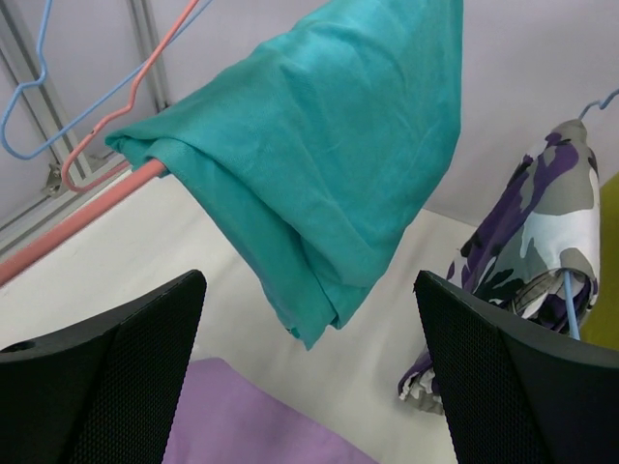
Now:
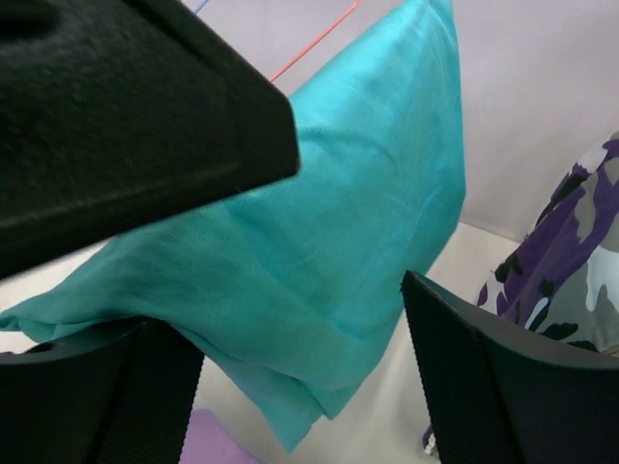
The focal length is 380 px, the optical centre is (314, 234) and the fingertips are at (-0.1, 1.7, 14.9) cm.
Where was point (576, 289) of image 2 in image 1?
[515, 244]
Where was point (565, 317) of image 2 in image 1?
[505, 266]
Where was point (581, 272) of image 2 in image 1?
[519, 232]
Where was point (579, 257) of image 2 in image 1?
[519, 222]
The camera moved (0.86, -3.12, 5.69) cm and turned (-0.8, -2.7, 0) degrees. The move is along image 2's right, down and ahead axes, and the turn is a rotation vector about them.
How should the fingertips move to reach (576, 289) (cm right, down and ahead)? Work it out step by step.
Match in image 1: (515, 244)
Lens distortion: small
Corrected for the turn = (515, 244) rotated by (0.8, 2.7, 0) degrees = (538, 239)
Shift in y = 239 - 289 = -50 px
Pixels from centre = 239 - 234 = 5 px
Depth = (focal length * move down - pixels from centre * move ahead) / shift = (380 * (-3.12) - 5 * 5.69) / (-50) = (-1185.6 - 28.45) / (-50) = -1214.05 / (-50) = 24.3 cm
Right of the camera ~ 17.0 cm
Down from the camera ~ 3.6 cm
Offset = (right, down, depth) - fingertips = (17.0, 3.6, 24.3) - (-0.1, 1.7, 14.9) = (17.1, 1.9, 9.4) cm
Would closing now pinch that exact spot? no
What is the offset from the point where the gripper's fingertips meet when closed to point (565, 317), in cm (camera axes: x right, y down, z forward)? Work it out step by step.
Match in image 1: (505, 266)
Lens distortion: small
Corrected for the turn = (505, 266) rotated by (0.8, 2.7, 0) degrees = (528, 261)
Shift in y = 261 - 317 = -56 px
Pixels from centre = 261 - 234 = 27 px
Depth = (focal length * move down - pixels from centre * move ahead) / shift = (380 * (-3.12) - 27 * 5.69) / (-56) = (-1185.6 - 153.63) / (-56) = -1339.23 / (-56) = 23.9 cm
Right of the camera ~ 16.0 cm
Down from the camera ~ 5.3 cm
Offset = (right, down, depth) - fingertips = (16.0, 5.3, 23.9) - (-0.1, 1.7, 14.9) = (16.1, 3.6, 9.0) cm
Would closing now pinch that exact spot? no
